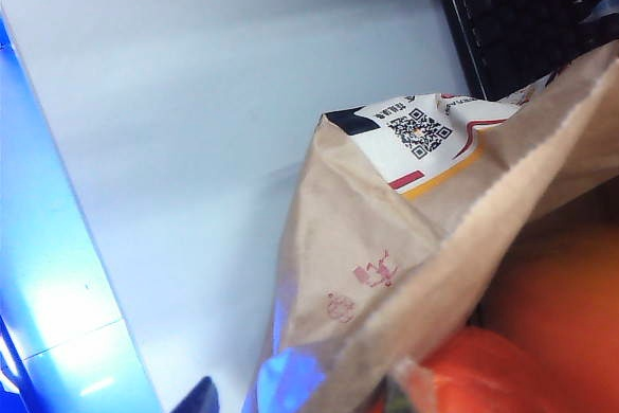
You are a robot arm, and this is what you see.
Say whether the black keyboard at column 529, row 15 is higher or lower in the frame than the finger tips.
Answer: higher
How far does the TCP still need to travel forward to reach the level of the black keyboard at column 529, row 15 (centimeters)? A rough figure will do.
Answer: approximately 37 centimeters
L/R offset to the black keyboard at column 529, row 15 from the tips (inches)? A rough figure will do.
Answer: right: 6 inches
